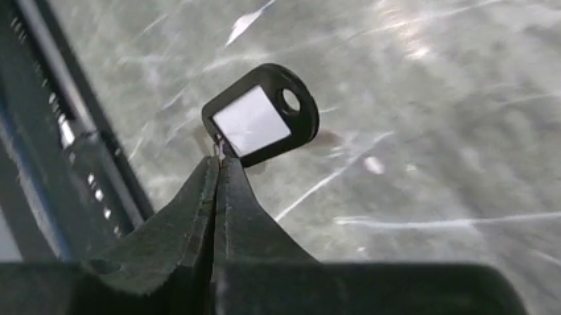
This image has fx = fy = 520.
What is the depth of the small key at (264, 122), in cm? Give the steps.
True span ≈ 2.3 cm
Opposite edges: (242, 78), (280, 154)
Apparent span = sqrt((280 - 242)^2 + (154 - 78)^2) = 85 px
Depth = focal length * true span / apparent span = 520 * 2.3 / 85 = 14.1 cm
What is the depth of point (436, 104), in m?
0.20
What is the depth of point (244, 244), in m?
0.08
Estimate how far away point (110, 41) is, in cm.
30.4
